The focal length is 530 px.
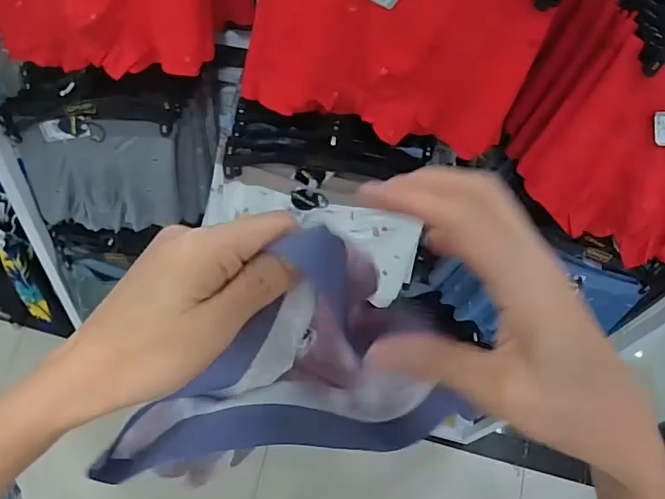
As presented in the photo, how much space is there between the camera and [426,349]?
21.9 centimetres

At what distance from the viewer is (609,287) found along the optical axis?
0.811m

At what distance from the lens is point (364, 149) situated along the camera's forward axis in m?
0.795

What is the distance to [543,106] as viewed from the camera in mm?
630

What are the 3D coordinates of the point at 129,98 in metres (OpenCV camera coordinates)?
(-0.279, -0.232, 0.718)

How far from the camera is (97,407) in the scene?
0.673 ft

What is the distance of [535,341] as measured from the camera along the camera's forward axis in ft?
0.639

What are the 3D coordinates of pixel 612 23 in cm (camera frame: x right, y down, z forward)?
(32.6, -27.3, 51.0)

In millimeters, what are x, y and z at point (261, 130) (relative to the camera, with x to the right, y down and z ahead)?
(-95, -174, 754)

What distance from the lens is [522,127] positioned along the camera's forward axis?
0.687 m

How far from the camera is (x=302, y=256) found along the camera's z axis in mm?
228

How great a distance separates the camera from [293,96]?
0.652 metres
